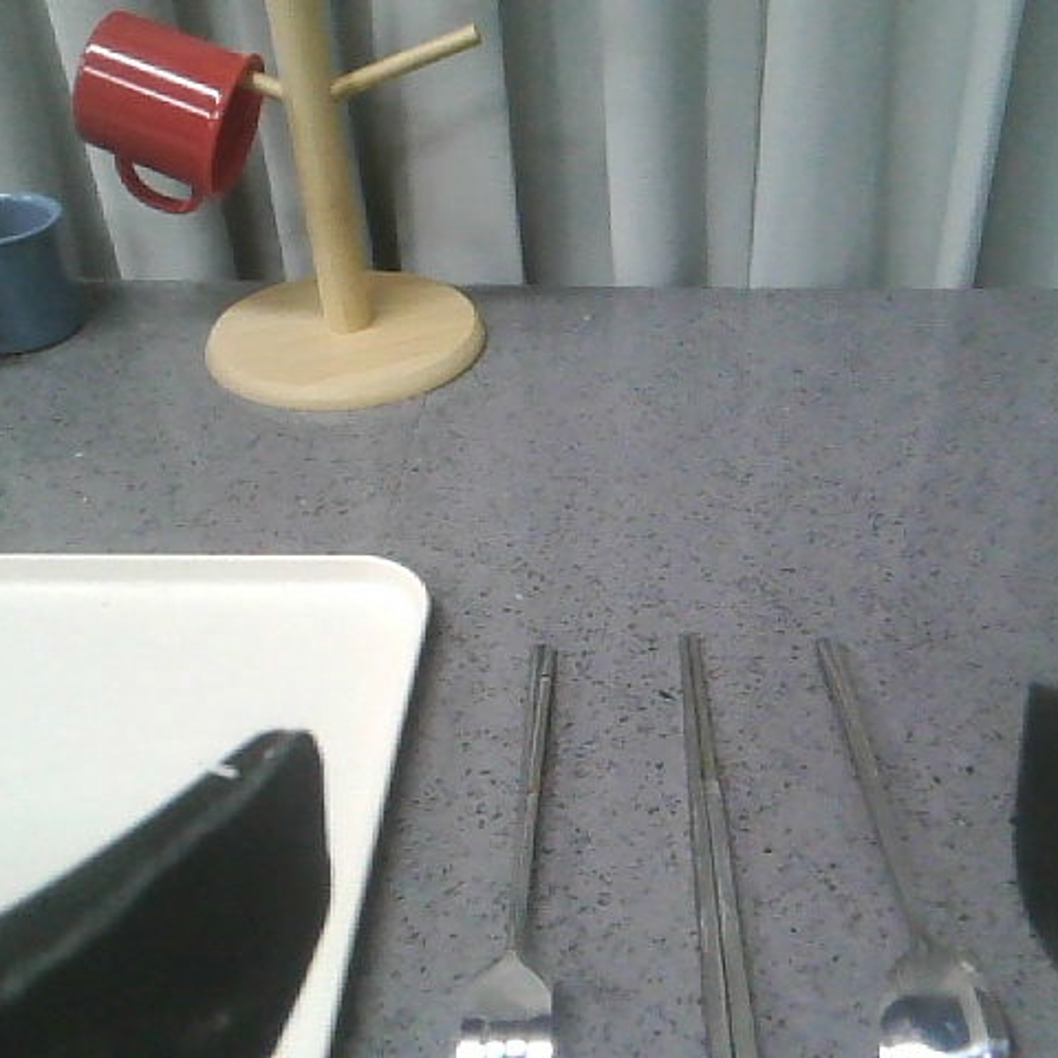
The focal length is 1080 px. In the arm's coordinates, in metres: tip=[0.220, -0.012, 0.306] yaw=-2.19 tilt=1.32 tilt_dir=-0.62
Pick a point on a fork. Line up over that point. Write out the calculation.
Fork: at (505, 1023)
Where the gripper would land: below the picture
Gap right in the picture: about -0.051 m
Gap up in the picture: about 0.087 m
Picture right, in the arm's axes = (cos(yaw), sin(yaw)) = (cos(-2.19), sin(-2.19)) = (-0.580, -0.814)
Picture up, in the arm's axes = (-sin(yaw), cos(yaw)) = (0.814, -0.580)
Move = gap right * picture right + gap up * picture up = -0.051 * (-0.580, -0.814) + 0.087 * (0.814, -0.580) = (0.100, -0.009) m
Goal = tip + move = (0.220, -0.012) + (0.100, -0.009) = (0.320, -0.021) m
Distance to move = sqrt(0.100^2 + (-0.009)^2) = 0.100 m
Lined up already (within 0.02 m)? 0.100 >= 0.02, so no
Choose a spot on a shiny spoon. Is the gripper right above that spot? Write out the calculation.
Shiny spoon: at (942, 1012)
Where the gripper would land: below the picture
Gap right in the picture: about 0.069 m
Gap up in the picture: about 0.094 m
Picture right, in the arm's axes = (cos(yaw), sin(yaw)) = (cos(-2.19), sin(-2.19)) = (-0.580, -0.814)
Picture up, in the arm's axes = (-sin(yaw), cos(yaw)) = (0.814, -0.580)
Move = gap right * picture right + gap up * picture up = 0.069 * (-0.580, -0.814) + 0.094 * (0.814, -0.580) = (0.036, -0.111) m
Goal = tip + move = (0.220, -0.012) + (0.036, -0.111) = (0.256, -0.123) m
Distance to move = sqrt(0.036^2 + (-0.111)^2) = 0.117 m
Lined up (within 0.02 m)? 0.117 >= 0.02, so no
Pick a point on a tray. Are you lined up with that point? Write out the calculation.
Tray: at (115, 671)
Where the gripper would land: below the picture
Gap right in the picture: about -0.209 m
Gap up in the picture: about 0.219 m
Picture right, in the arm's axes = (cos(yaw), sin(yaw)) = (cos(-2.19), sin(-2.19)) = (-0.580, -0.814)
Picture up, in the arm's axes = (-sin(yaw), cos(yaw)) = (0.814, -0.580)
Move = gap right * picture right + gap up * picture up = -0.209 * (-0.580, -0.814) + 0.219 * (0.814, -0.580) = (0.299, 0.043) m
Goal = tip + move = (0.220, -0.012) + (0.299, 0.043) = (0.519, 0.031) m
Distance to move = sqrt(0.299^2 + 0.043^2) = 0.302 m
Lined up (within 0.02 m)? 0.302 >= 0.02, so no
